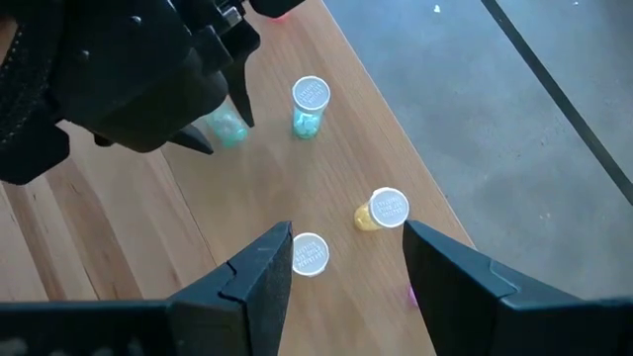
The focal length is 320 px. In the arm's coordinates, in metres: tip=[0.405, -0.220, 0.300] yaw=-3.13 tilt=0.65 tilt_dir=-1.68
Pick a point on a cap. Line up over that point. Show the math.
Cap: pixel (311, 250)
Where the gripper would land: (326, 249)
Offset right in the image ≈ -0.009 m
Offset up in the image ≈ -0.001 m
Image right, in the arm's axes = (cos(yaw), sin(yaw)) = (cos(-3.13), sin(-3.13)) = (-1.000, -0.012)
Image up, in the arm's axes = (-sin(yaw), cos(yaw)) = (0.012, -1.000)
Move = offset right · image right + offset up · image up = -0.009 · (-1.000, -0.012) + (-0.001) · (0.012, -1.000) = (0.009, 0.001) m
Target = tip + move = (0.405, -0.220) + (0.009, 0.001) = (0.414, -0.219) m
Length of the move = √(0.009² + 0.001²) = 0.009 m
Lined up before the move (within 0.02 m)? 0.009 < 0.02, so yes
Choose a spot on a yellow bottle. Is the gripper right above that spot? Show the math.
Yellow bottle: pixel (383, 213)
Where the gripper would land: (326, 249)
Offset right in the image ≈ 0.038 m
Offset up in the image ≈ 0.024 m
Image right, in the arm's axes = (cos(yaw), sin(yaw)) = (cos(-3.13), sin(-3.13)) = (-1.000, -0.012)
Image up, in the arm's axes = (-sin(yaw), cos(yaw)) = (0.012, -1.000)
Move = offset right · image right + offset up · image up = 0.038 · (-1.000, -0.012) + 0.024 · (0.012, -1.000) = (-0.038, -0.024) m
Target = tip + move = (0.405, -0.220) + (-0.038, -0.024) = (0.367, -0.244) m
Length of the move = √((-0.038)² + (-0.024)²) = 0.045 m
Lined up (within 0.02 m)? 0.045 ≥ 0.02, so no
